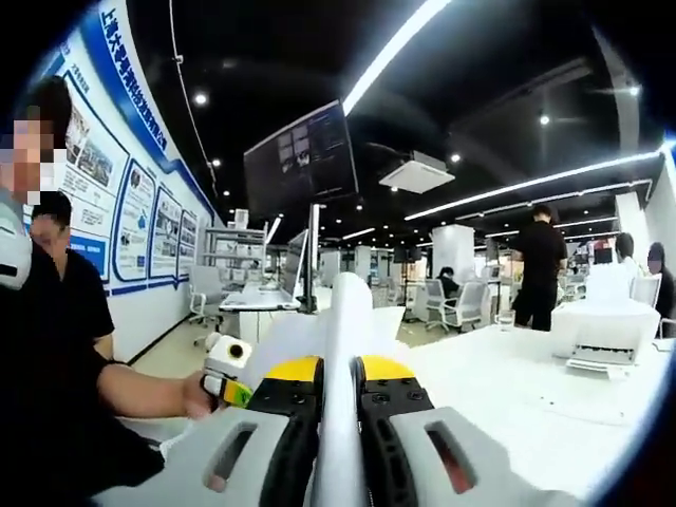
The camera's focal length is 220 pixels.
Question: how far away is pixel x=194, y=247 from the camera in this shot
[feet]
Answer: 12.1 ft

Question: Which sits further from the lens, pixel x=484, y=134 or pixel x=435, y=320?
Answer: pixel x=435, y=320

Question: How far off is pixel x=484, y=134 from pixel x=402, y=174 (feet)?
Answer: 4.7 ft

Question: So how far away from us is pixel x=225, y=400 in this picture (feet)?
Answer: 0.7 ft

Question: nearer the camera? pixel x=418, y=301 or pixel x=443, y=297
Answer: pixel x=443, y=297

Question: Report the depth value at pixel x=402, y=174. [feet]
Answer: 10.4 ft

Question: Could you tell me how far apart pixel x=443, y=297 and pixel x=418, y=301 really are (feet)?
Answer: 3.5 ft

Question: Not the pixel distance, the real one: how far is pixel x=225, y=400 from pixel x=194, y=247 (feet)?
Answer: 14.4 ft

